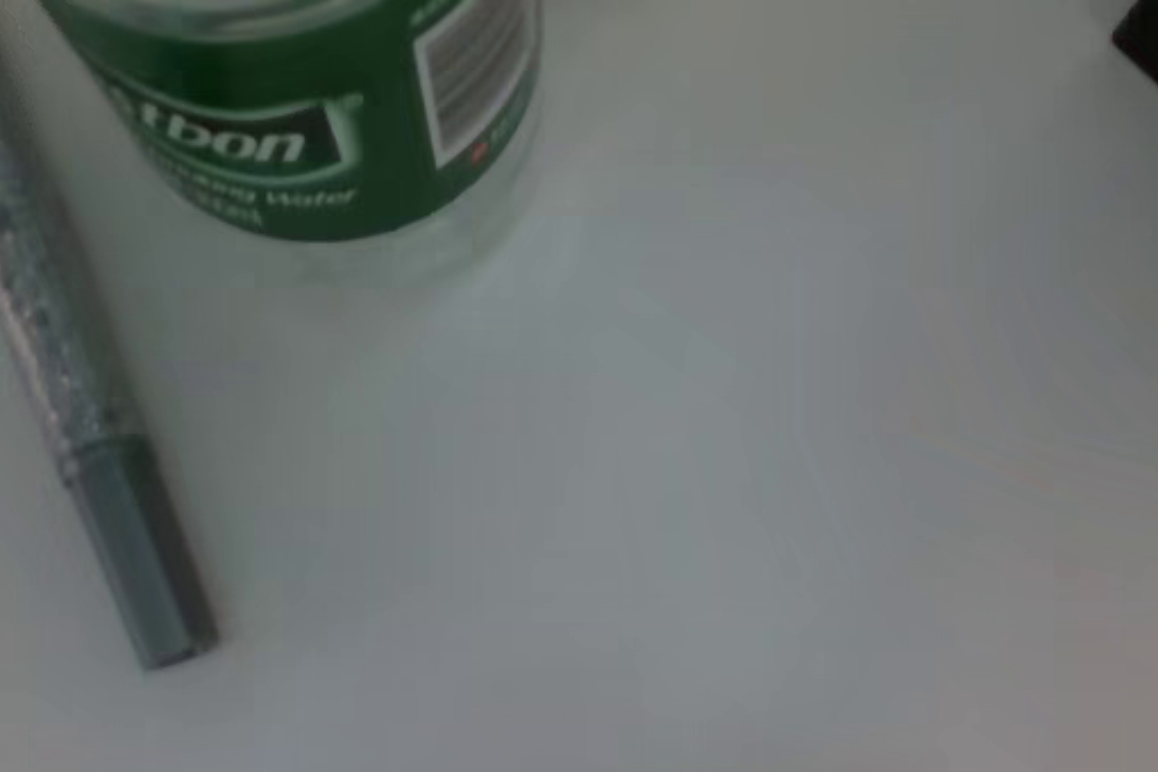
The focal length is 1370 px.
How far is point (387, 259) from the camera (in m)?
0.21
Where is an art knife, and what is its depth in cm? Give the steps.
Pixel: (53, 337)
Edge pixels: (6, 339), (100, 304)
Span in the image = √((100 - 6)² + (339 - 304)²) = 100 px
True span ≈ 1.4 cm
Distance from the camera = focal length · true span / span in the image = 1370 · 1.4 / 100 = 19.2 cm
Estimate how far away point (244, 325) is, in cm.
20.6
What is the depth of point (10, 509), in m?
0.20
